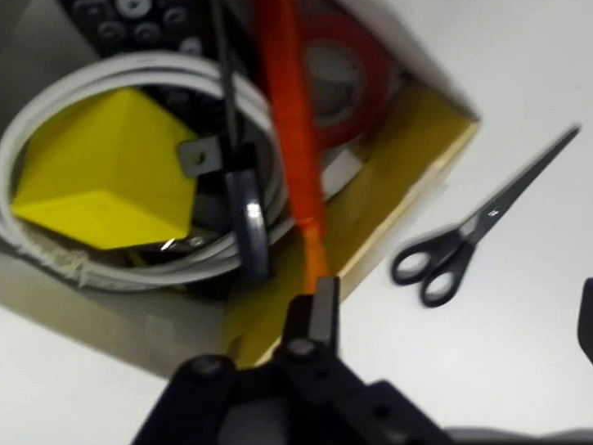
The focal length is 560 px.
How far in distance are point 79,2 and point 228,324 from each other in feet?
0.594

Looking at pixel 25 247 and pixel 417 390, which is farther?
pixel 417 390

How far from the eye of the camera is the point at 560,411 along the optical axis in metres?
0.430

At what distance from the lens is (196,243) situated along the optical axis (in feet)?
0.947

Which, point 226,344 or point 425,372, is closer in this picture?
point 226,344

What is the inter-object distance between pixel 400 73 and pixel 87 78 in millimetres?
161

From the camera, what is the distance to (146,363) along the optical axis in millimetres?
265

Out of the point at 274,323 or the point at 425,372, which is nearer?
the point at 274,323

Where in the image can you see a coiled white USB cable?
[11, 156]

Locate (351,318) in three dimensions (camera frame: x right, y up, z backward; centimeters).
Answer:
(3.8, -6.6, -37.7)

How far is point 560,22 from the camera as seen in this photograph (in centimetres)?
30.3

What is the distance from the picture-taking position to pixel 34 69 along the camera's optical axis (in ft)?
0.965

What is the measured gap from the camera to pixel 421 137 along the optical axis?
253 mm

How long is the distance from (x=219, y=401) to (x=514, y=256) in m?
0.309

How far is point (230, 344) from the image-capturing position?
29.8cm

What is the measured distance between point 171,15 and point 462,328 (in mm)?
286

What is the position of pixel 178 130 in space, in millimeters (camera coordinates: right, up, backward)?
(-50, 40, -251)

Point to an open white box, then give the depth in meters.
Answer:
(409, 197), 0.235 meters

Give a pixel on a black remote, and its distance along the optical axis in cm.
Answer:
[135,4], 19.9 cm

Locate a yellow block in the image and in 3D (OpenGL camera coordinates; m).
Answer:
(109,171), at (-0.068, 0.019, -0.214)

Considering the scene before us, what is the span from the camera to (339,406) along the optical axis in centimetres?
9.2

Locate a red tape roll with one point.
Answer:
[368, 78]
